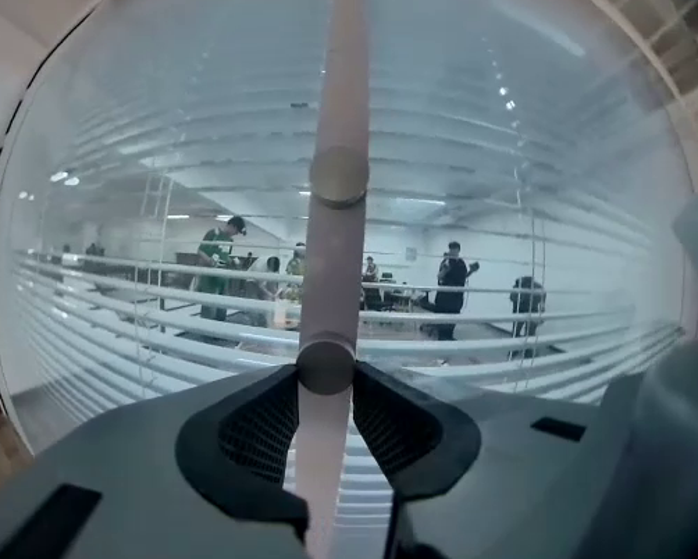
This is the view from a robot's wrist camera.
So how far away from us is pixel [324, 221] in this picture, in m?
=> I'd estimate 0.11 m.
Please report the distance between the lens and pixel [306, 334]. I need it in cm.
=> Depth: 12 cm.
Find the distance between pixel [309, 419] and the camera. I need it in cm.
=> 12 cm or so.
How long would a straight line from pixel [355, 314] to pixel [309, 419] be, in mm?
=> I'd say 74 mm.
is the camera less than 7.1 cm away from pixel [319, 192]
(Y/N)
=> N
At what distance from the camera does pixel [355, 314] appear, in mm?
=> Maybe 119 mm.
